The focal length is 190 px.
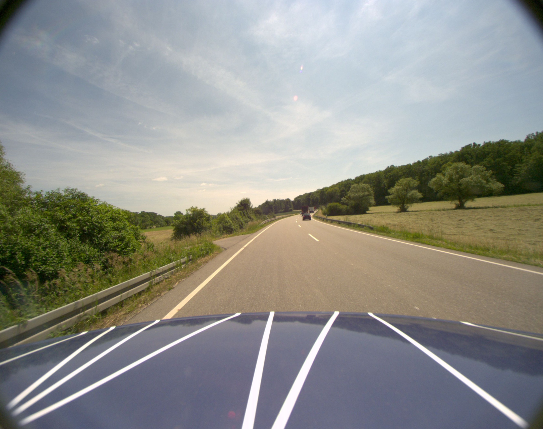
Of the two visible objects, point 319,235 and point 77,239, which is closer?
point 77,239

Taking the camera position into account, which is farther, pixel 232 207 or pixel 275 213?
pixel 275 213

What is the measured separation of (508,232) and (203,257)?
88.7 feet

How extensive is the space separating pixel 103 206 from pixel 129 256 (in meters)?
2.68

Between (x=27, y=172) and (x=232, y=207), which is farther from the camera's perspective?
(x=232, y=207)

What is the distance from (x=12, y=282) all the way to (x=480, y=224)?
3789 cm

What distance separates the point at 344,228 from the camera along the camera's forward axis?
19.4 metres

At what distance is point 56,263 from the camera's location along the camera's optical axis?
551cm

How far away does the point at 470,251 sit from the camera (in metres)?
7.33

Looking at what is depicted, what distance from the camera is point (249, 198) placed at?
125 ft

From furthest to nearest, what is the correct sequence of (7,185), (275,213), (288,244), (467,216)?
(275,213), (467,216), (7,185), (288,244)

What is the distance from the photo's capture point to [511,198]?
73.8 m

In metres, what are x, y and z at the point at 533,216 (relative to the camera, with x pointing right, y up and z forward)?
(38.06, 0.02, 27.79)

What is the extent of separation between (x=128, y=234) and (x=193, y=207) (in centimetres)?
1164

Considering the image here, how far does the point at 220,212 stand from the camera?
92.5 ft

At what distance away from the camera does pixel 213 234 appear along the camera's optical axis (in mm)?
20369

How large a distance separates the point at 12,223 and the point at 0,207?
2.03ft

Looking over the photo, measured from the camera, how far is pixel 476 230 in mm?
20227

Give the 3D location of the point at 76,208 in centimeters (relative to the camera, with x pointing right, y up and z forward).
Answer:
(-743, 31, 722)

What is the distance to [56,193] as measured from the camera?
7050mm

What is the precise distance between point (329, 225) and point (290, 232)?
8.26 metres

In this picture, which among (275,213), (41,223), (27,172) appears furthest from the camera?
(275,213)

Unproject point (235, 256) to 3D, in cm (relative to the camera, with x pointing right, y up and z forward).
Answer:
(-153, -163, 781)
